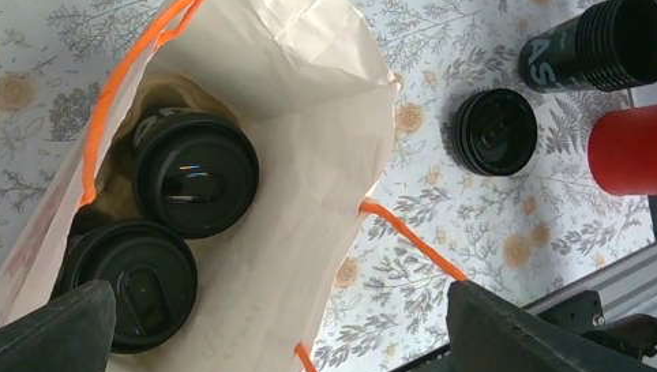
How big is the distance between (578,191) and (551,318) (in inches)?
6.18

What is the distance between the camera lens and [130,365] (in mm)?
368

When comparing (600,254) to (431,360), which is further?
(600,254)

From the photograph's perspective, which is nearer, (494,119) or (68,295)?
(68,295)

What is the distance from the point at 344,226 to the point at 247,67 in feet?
0.451

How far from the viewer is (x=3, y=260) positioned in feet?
1.444

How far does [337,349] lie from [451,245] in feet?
0.557

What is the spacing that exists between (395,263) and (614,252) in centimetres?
32.4

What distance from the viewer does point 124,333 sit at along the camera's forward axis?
0.363 m

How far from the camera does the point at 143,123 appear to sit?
1.410ft

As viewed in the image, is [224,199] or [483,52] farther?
[483,52]

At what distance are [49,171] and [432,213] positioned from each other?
0.376 metres

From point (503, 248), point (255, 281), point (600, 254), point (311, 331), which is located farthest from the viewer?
point (600, 254)

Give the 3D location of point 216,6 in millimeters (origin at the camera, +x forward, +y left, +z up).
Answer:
(318, 61, 97)

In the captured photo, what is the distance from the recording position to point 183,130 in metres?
0.379

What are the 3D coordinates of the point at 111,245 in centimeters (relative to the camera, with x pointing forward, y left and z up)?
(35.6, 13.6, -3.7)

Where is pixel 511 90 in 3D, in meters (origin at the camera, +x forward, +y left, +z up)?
(0.621, -0.188, 0.098)

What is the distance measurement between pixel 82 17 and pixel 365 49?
0.293m

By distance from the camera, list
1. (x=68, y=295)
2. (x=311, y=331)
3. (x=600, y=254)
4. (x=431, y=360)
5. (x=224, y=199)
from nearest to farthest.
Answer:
(x=68, y=295) → (x=311, y=331) → (x=224, y=199) → (x=431, y=360) → (x=600, y=254)

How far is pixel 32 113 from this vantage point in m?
0.452

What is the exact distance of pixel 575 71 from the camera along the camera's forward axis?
0.605m

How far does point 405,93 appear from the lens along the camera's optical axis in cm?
61.4

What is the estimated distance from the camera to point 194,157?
37.6 centimetres
